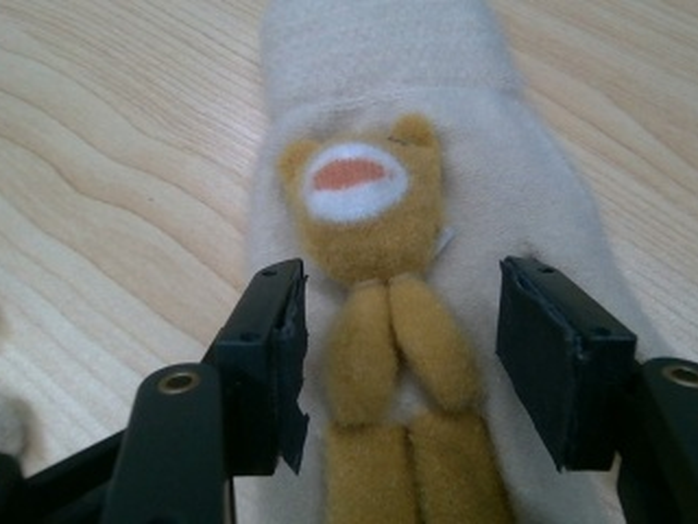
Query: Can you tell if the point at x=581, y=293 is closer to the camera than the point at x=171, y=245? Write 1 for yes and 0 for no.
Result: 1
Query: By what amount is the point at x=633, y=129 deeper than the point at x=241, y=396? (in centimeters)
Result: Roughly 7.3 cm
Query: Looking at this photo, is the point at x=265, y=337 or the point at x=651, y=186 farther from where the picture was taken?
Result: The point at x=651, y=186
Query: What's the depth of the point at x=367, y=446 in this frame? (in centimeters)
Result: Roughly 10.2 cm
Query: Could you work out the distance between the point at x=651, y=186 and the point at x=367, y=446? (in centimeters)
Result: Roughly 11.0 cm
